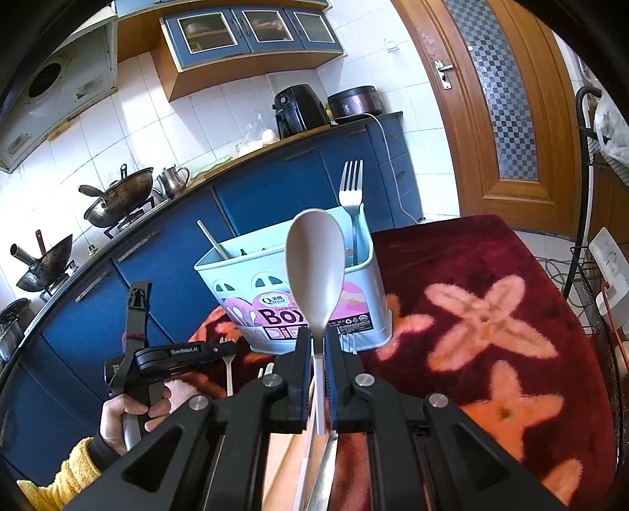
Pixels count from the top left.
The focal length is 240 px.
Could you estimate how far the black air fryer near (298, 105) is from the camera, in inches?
I'd estimate 38.4 in.
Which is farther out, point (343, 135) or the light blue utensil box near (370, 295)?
It's point (343, 135).
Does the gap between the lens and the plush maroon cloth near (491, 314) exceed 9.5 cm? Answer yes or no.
yes
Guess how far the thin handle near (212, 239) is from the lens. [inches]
Roughly 11.3 in from the viewpoint.
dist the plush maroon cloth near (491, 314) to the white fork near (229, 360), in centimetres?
32.7 cm
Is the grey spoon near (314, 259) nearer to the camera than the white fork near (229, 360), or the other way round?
the grey spoon
